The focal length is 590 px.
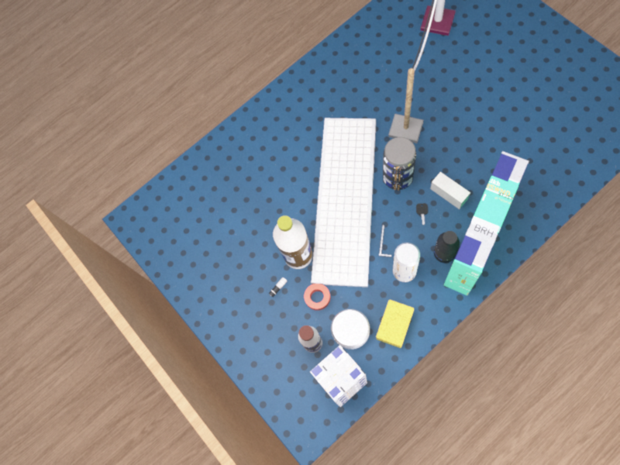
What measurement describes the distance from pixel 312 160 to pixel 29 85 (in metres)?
1.624

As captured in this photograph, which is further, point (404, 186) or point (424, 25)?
point (424, 25)

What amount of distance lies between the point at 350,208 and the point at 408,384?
0.788 m

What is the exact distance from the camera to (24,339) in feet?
6.952

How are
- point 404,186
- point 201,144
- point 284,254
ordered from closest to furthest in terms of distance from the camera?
point 284,254 → point 404,186 → point 201,144

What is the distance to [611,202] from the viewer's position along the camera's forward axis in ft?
6.746

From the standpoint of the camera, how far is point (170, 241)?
4.755ft

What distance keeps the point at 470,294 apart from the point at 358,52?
0.706m

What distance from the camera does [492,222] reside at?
1177 mm

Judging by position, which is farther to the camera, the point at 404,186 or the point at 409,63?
the point at 409,63

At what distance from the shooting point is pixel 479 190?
1.408 m

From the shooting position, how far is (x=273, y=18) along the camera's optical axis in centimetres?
247.4

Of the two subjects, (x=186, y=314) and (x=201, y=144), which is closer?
(x=186, y=314)

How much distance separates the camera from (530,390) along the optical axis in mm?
1881

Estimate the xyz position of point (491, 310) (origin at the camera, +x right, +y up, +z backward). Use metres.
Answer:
(0.609, -0.261, -1.977)

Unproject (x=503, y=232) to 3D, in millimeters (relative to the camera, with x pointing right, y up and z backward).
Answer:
(448, 1, -1368)

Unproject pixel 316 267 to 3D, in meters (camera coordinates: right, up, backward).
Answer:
(0.015, -0.082, -1.370)

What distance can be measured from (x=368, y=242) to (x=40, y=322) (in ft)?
4.512

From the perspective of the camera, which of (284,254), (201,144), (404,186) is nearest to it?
(284,254)

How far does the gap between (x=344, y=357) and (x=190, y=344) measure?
67.8cm

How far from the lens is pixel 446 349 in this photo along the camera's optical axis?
1.950 m

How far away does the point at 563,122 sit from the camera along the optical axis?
4.738 ft

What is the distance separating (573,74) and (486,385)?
98.8 cm
